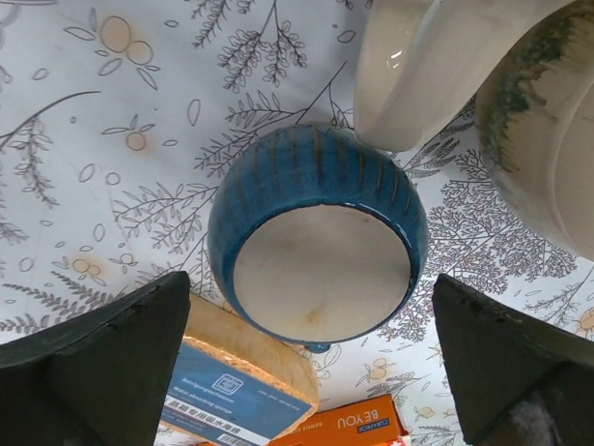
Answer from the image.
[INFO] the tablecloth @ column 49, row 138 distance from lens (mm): 181
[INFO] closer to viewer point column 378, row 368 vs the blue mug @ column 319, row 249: blue mug @ column 319, row 249
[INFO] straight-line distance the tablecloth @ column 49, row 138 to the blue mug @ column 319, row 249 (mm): 129
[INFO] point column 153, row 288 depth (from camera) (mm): 125
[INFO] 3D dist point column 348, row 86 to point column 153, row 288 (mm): 110
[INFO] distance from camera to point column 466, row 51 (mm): 81
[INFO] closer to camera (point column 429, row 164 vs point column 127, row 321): point column 127, row 321
